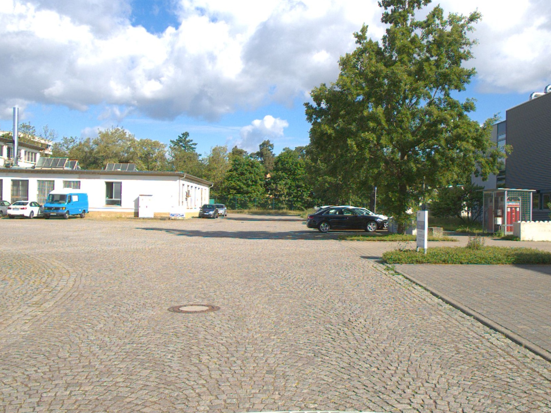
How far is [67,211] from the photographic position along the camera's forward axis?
47.6m

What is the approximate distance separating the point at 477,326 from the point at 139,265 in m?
9.83

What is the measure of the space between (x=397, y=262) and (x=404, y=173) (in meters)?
11.8

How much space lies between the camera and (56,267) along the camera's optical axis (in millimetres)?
14609

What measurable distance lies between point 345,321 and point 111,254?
482 inches

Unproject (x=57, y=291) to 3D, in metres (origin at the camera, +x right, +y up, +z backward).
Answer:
(-4.02, -1.49, -10.55)

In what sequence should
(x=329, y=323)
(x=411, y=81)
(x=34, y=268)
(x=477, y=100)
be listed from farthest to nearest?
(x=477, y=100) > (x=411, y=81) > (x=34, y=268) > (x=329, y=323)

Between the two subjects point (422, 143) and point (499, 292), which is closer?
point (499, 292)

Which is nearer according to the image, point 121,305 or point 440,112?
point 121,305

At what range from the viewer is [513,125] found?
4249 centimetres

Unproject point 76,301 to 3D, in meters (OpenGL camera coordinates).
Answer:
(-3.28, -1.50, -9.42)

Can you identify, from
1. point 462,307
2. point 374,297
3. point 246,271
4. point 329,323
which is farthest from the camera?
point 246,271

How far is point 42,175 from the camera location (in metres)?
53.9

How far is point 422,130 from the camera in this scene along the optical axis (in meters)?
26.5

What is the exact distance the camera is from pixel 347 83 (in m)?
24.4

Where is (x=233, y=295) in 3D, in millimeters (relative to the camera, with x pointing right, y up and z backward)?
(-736, -1482, -9934)

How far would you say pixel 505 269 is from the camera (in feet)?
45.8

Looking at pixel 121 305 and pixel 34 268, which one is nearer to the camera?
pixel 121 305

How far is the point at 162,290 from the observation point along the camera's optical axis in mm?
10504

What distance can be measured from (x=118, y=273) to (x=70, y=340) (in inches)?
260

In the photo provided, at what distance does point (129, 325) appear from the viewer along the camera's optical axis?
24.2ft

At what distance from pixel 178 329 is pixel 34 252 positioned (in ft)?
46.7

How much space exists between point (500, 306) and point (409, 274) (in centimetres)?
417
